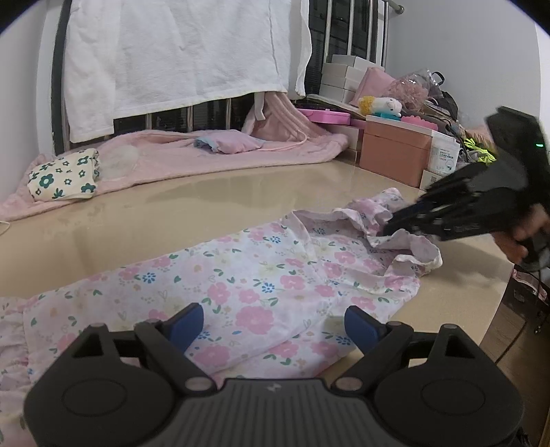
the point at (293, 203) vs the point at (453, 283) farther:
The point at (293, 203).
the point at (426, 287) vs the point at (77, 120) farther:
The point at (77, 120).
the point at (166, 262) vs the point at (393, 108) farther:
The point at (393, 108).
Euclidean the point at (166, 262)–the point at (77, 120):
59.3 cm.
